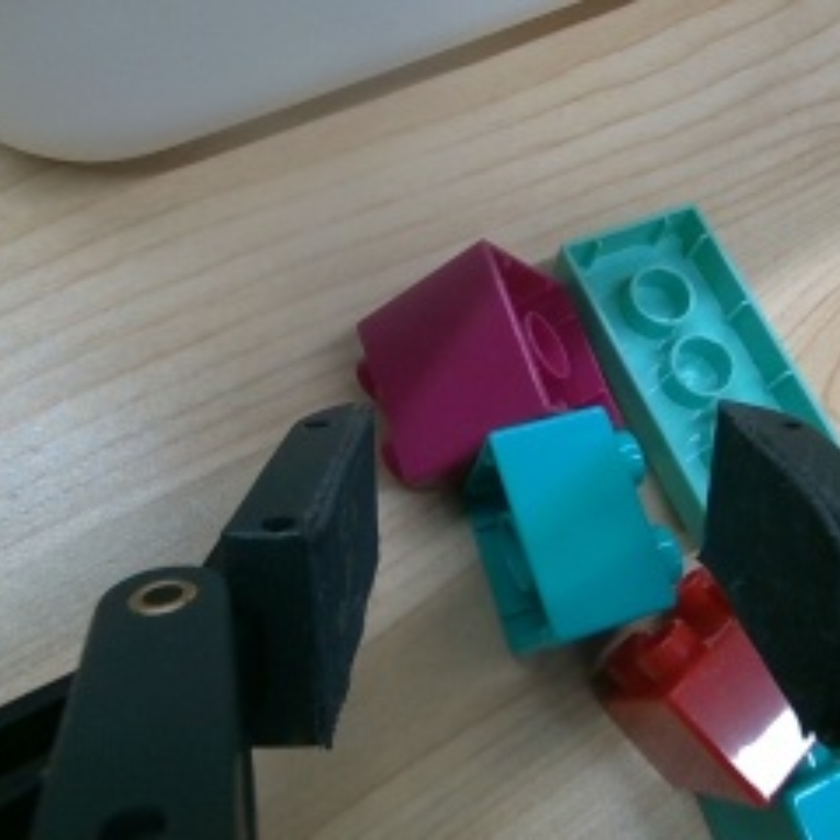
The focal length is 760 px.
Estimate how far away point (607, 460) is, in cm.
11.3
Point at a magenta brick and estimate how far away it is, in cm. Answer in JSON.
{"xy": [474, 351], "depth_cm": 12.1}
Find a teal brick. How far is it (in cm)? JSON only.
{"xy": [568, 526], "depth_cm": 10.9}
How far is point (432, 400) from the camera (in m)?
0.124
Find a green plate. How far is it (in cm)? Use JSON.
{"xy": [680, 351], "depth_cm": 14.7}
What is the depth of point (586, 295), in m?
0.142
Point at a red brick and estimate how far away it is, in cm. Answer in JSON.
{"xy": [698, 687], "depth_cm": 10.3}
